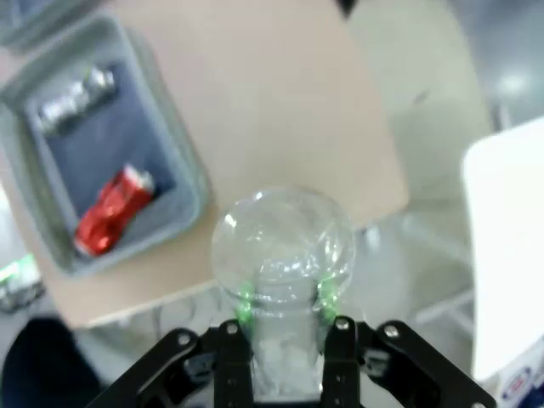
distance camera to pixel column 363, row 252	142.9 centimeters
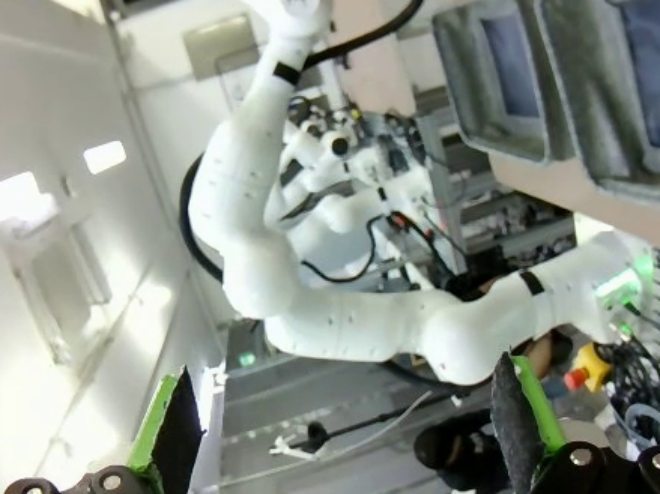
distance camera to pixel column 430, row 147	184.5 centimeters
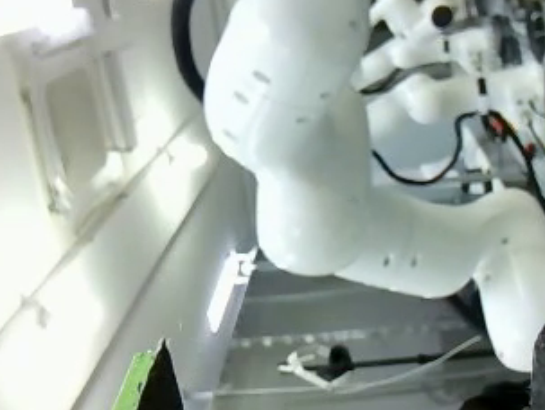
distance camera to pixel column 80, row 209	290.9 centimeters
